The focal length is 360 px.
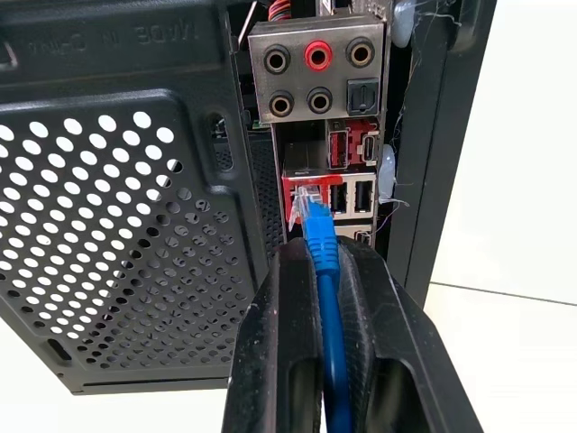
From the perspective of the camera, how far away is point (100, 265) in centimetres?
13.6

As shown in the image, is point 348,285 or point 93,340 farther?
point 93,340

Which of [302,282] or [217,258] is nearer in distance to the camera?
[302,282]

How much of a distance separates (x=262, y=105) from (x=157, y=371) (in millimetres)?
154

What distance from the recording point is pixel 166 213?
0.12 m

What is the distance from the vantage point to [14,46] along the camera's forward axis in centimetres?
8.9

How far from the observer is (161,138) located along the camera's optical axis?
0.343 feet

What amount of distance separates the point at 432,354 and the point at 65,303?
147 mm

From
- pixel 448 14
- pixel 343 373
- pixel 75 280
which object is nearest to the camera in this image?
pixel 343 373

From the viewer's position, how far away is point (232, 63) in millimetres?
94

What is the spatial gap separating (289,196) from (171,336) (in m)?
0.10

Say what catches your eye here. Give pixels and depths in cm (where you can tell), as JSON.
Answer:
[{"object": "blue ethernet cable", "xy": [325, 280]}, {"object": "port", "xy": [303, 184], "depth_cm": 12.1}]

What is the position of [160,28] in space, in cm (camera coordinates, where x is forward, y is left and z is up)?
(8.7, 3.1, 4.6)

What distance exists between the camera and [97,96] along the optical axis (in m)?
0.10

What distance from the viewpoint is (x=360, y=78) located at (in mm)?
99

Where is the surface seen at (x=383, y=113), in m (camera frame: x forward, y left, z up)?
(0.107, -0.030, 0.031)

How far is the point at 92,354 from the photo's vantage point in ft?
0.56
